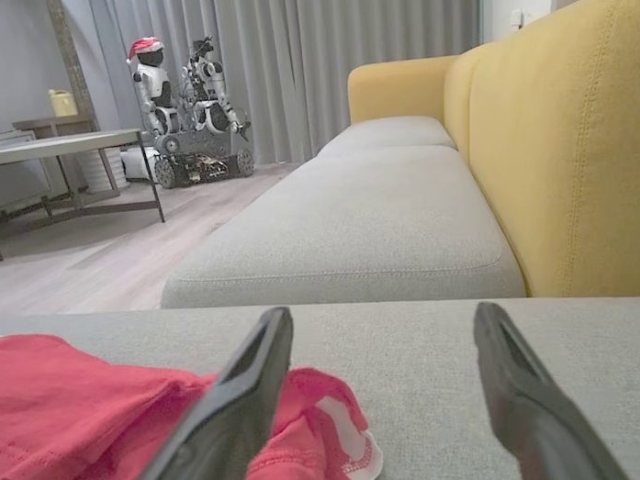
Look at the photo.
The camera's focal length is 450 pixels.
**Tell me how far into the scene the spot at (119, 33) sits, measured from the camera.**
3.93 m

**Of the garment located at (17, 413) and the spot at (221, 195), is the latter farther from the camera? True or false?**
true

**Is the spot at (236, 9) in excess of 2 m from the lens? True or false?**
true

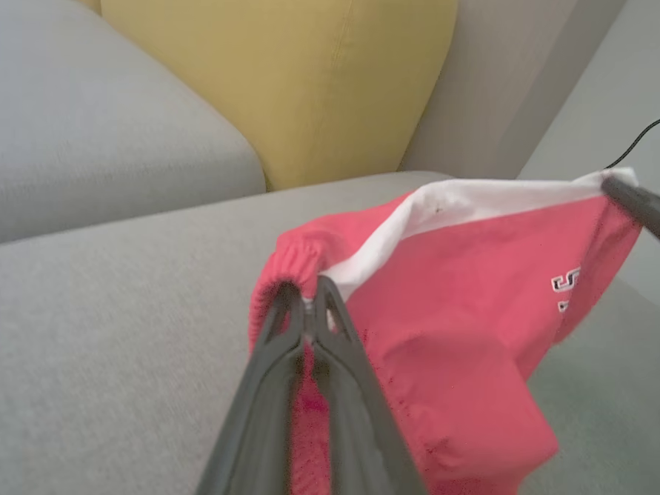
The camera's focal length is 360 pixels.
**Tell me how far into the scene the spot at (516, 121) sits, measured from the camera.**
0.69 m

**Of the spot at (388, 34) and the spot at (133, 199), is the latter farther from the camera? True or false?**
false

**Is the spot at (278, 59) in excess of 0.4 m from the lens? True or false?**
true

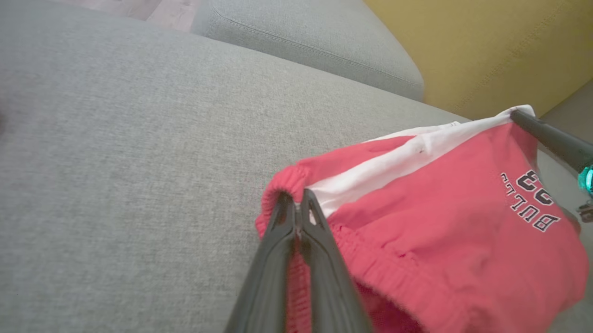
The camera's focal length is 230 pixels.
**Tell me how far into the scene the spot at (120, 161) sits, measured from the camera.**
0.12 m

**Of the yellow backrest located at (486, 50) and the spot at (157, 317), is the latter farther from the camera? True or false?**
false

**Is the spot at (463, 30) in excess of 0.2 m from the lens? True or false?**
true

